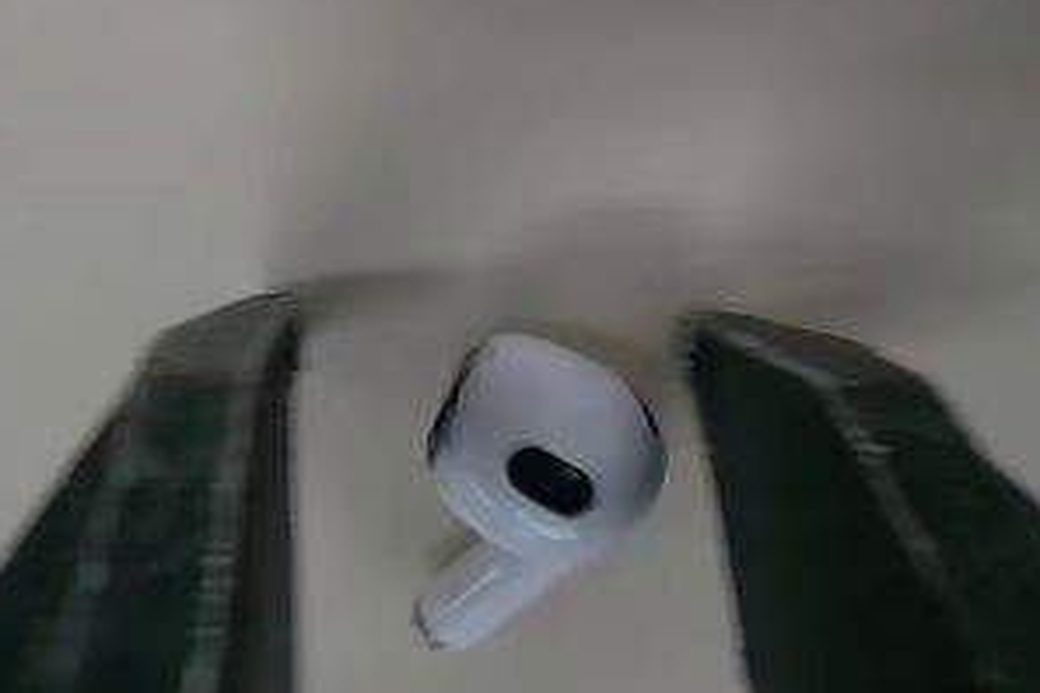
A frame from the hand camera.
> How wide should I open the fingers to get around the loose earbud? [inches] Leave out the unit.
0.6
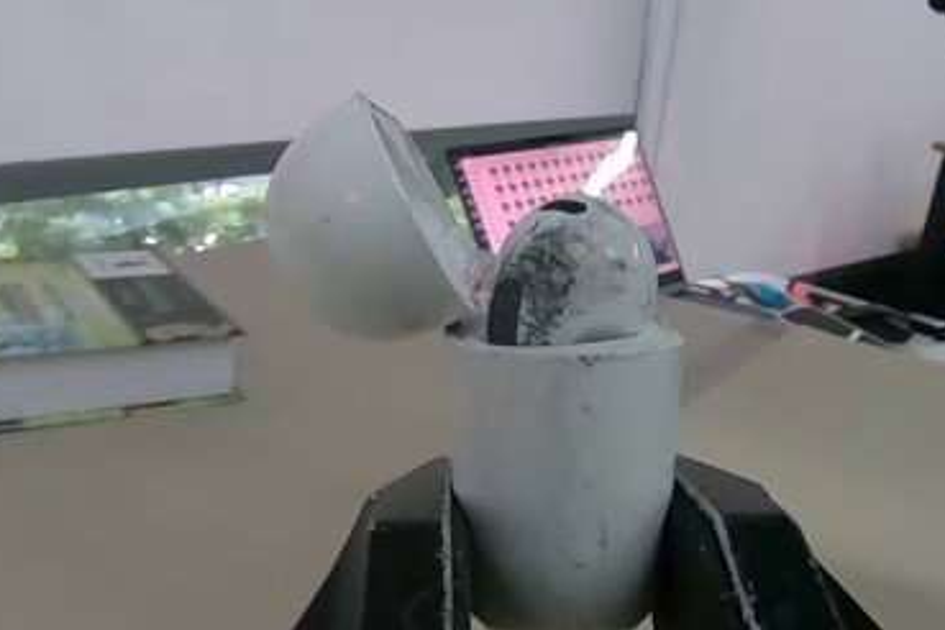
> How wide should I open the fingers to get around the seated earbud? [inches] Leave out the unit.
0.5
